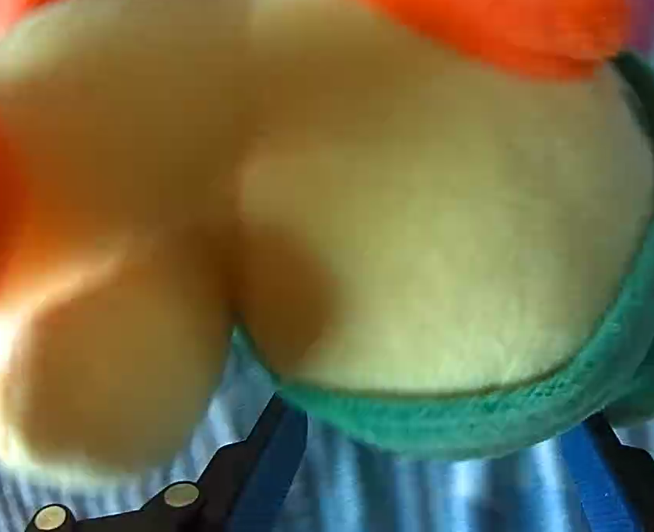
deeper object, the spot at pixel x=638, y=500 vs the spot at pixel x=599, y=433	the spot at pixel x=599, y=433
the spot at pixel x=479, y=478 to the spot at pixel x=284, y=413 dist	6.5cm
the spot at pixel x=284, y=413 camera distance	10.6cm
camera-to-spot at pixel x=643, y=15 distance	11.9cm
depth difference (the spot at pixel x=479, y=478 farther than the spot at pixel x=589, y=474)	4.3cm
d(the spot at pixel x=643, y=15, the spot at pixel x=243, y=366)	17.4cm
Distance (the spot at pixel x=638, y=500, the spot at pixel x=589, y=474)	2.0cm
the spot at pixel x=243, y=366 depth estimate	13.8cm
